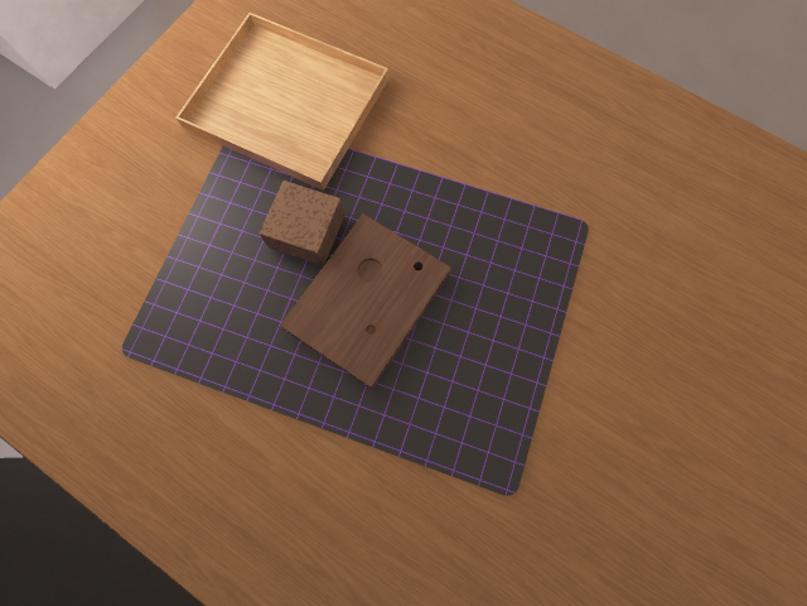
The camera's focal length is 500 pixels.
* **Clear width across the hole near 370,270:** 27mm
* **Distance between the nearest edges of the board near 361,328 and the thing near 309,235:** 6mm
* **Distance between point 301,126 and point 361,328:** 268mm
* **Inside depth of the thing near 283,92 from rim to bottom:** 17mm
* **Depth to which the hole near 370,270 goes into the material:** 5mm
